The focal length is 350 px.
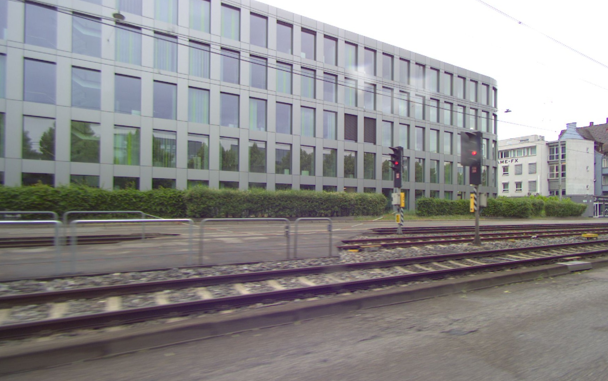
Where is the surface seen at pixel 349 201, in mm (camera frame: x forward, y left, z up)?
(26432, -3500, -830)

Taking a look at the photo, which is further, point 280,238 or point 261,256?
point 280,238

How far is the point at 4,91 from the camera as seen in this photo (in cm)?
2169

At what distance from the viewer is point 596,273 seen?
282 inches

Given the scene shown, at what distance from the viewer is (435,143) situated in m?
41.9

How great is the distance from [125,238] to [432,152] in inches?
1477

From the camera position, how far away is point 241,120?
2929cm

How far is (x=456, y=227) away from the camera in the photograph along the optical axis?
18.5 meters

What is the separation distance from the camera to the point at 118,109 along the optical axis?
24.7 metres

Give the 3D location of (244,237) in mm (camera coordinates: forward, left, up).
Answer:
(10876, 1886, -1430)

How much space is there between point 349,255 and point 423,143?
3519 centimetres

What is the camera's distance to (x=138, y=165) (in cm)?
2525

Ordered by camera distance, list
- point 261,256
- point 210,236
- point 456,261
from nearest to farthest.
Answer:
point 261,256
point 456,261
point 210,236

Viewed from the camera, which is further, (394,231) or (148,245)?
(394,231)

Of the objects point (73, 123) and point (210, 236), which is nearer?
point (210, 236)

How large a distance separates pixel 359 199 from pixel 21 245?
74.7 feet

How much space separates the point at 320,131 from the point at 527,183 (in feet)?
159

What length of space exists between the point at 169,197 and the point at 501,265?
62.0 ft

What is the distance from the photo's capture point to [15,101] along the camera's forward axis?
21924mm

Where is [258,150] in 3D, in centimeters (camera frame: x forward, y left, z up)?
(6454, 841, 714)

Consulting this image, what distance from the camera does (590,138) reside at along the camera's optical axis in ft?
201

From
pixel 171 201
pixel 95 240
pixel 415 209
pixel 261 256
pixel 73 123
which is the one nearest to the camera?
pixel 261 256

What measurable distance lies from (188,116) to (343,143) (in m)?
14.9
